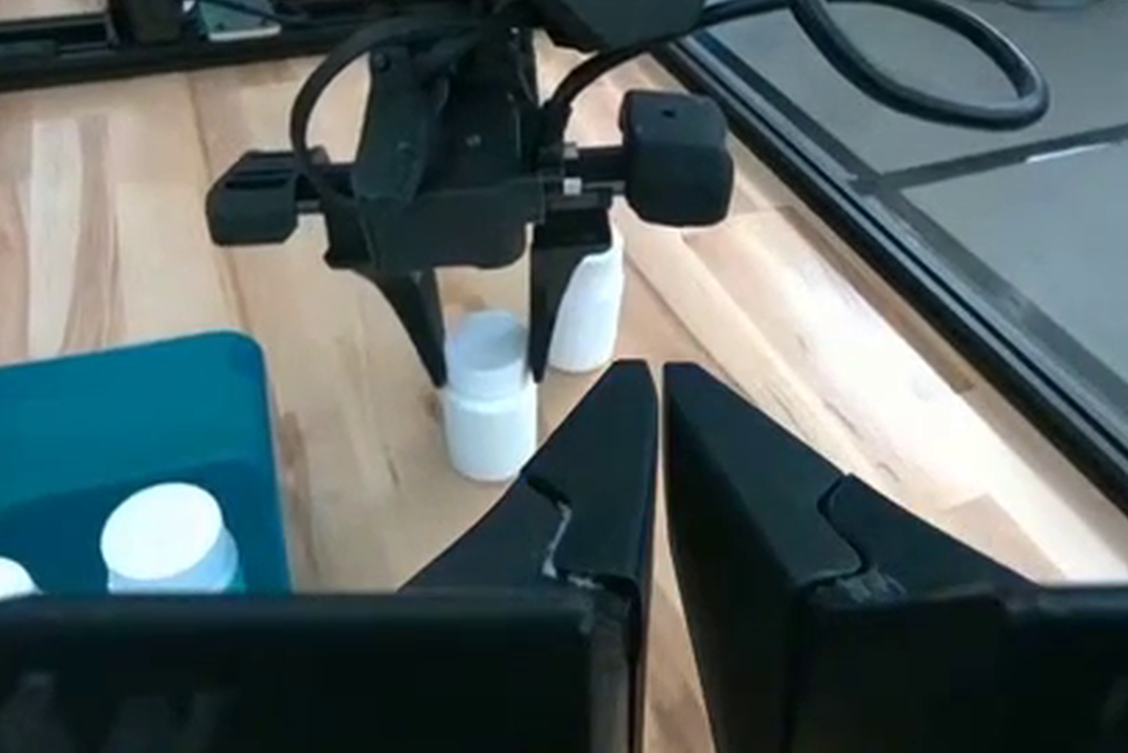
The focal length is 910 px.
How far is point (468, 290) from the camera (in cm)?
49.7
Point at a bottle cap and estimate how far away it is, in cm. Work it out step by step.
Position in the image: (165, 537)
Endpoints: (101, 537), (229, 537)
Apparent size = 229 - 101 = 128 px
Actual size ≈ 3.8 cm
Depth = focal length · actual size / apparent size = 910 · 3.8 / 128 = 27.0 cm
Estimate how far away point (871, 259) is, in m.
0.542
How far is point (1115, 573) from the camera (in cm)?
38.8
